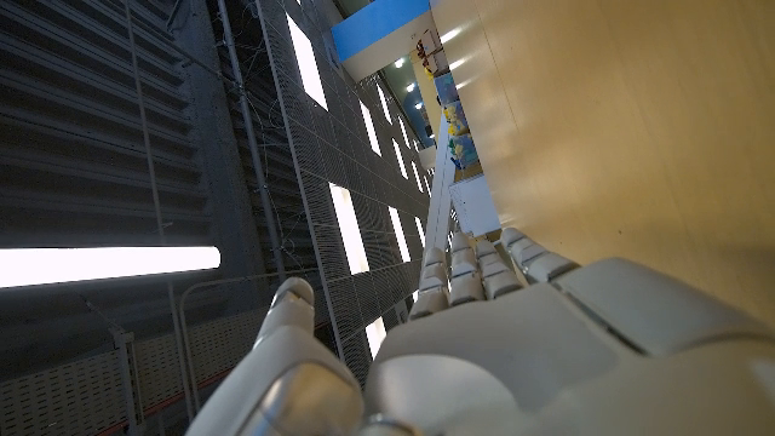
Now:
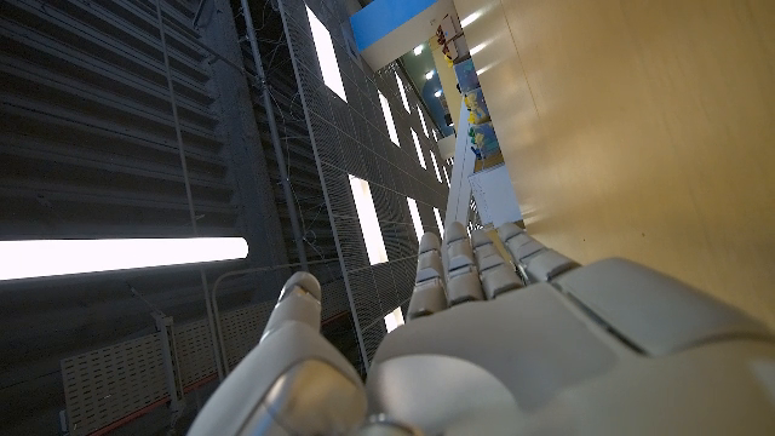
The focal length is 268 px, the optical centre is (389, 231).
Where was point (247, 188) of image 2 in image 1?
[222, 195]
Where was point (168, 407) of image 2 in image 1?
[126, 432]
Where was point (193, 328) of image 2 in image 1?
[157, 345]
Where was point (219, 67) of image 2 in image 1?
[194, 70]
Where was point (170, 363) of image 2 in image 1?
[129, 384]
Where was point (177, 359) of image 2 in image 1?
[138, 379]
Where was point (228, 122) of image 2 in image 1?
[202, 127]
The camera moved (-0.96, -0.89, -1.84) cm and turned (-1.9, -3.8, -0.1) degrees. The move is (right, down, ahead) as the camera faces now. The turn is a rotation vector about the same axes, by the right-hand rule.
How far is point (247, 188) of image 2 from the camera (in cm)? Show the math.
In image 1: (222, 195)
Lens distortion: small
Without the rotation = (222, 195) rotated by (1.9, 3.8, 0.1) degrees = (245, 187)
Disparity in x = 245 - 247 = -2 px, too small to triangulate
Estimated depth ≈ 279.4 cm
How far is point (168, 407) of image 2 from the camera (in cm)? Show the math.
In image 1: (126, 432)
Lens distortion: small, but non-square pixels can throw off triangulation
Estimated depth ≈ 142.6 cm
